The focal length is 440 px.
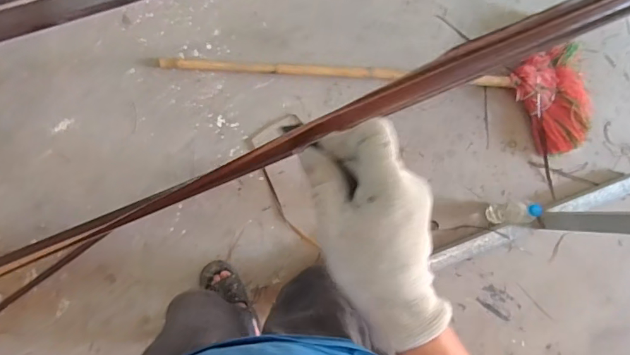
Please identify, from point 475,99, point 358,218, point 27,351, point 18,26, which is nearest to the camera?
point 358,218

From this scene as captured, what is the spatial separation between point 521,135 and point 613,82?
0.38 meters

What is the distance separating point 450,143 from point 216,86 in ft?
2.26

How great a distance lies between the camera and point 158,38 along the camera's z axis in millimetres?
1233

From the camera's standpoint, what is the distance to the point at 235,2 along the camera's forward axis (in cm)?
123.5

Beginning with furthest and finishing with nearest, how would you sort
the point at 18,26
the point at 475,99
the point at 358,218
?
the point at 475,99 > the point at 18,26 > the point at 358,218

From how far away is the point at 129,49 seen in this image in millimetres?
1214

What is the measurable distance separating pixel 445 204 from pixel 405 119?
27.7 centimetres

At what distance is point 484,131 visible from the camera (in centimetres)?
131.7

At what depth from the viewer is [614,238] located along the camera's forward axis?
1.36m

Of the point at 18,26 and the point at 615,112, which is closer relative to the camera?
the point at 18,26

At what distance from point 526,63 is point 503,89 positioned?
0.301 ft

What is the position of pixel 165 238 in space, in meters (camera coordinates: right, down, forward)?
(-0.400, 0.164, 1.199)

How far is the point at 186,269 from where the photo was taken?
121.1 cm

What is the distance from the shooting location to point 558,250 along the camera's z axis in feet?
4.33

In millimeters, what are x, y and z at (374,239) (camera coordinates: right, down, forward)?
(35, 36, 256)

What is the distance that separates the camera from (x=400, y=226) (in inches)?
10.19

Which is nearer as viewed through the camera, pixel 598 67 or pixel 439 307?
pixel 439 307

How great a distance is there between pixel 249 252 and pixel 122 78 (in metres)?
0.58

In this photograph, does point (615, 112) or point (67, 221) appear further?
point (615, 112)

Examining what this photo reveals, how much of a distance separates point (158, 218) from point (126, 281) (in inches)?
7.37

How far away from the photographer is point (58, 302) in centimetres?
115.0

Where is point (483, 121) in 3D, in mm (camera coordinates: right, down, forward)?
(507, -166, 1322)
